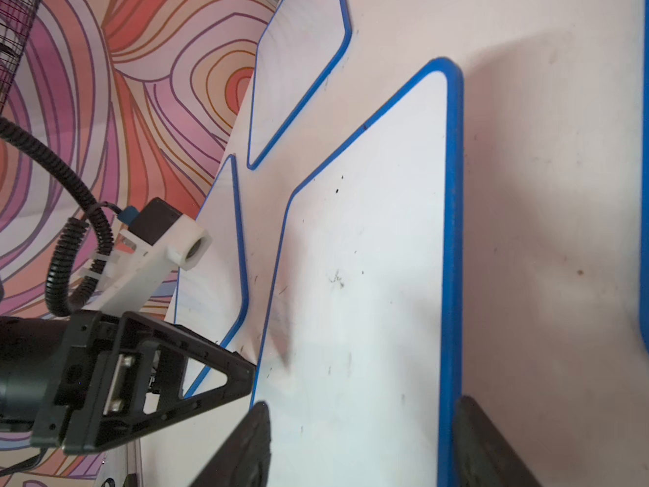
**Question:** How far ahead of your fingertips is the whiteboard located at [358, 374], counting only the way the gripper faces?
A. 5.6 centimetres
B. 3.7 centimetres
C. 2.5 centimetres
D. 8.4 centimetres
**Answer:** A

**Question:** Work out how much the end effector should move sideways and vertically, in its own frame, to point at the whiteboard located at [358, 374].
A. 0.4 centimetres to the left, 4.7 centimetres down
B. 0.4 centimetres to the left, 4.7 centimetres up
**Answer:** A

